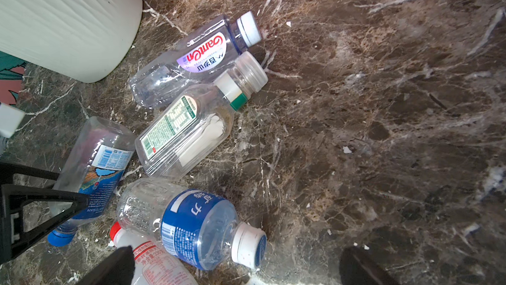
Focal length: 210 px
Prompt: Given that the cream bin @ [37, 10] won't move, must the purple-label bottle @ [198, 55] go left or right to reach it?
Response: Left

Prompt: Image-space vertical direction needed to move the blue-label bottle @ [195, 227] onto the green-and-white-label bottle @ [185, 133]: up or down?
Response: Up

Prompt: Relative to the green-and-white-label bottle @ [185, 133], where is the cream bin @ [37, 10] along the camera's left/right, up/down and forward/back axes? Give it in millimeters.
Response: Left by 213mm, up by 155mm, forward by 63mm

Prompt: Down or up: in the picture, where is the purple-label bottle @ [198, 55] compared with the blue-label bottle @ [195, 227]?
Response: Up

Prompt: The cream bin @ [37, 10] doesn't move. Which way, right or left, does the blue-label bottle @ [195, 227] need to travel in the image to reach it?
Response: Left

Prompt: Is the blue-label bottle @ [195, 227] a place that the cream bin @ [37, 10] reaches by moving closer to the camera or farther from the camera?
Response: Closer

